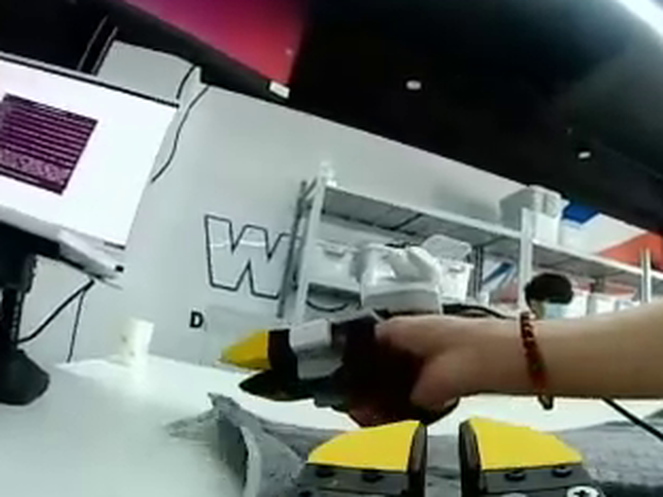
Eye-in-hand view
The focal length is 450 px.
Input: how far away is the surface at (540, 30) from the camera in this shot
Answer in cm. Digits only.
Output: 251.9
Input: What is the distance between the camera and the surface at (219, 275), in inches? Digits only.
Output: 111.6
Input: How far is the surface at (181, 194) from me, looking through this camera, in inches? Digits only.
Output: 112.1
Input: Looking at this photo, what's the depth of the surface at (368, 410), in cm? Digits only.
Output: 34.0
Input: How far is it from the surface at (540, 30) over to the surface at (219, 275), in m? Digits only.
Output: 2.667
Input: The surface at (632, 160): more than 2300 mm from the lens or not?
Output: yes
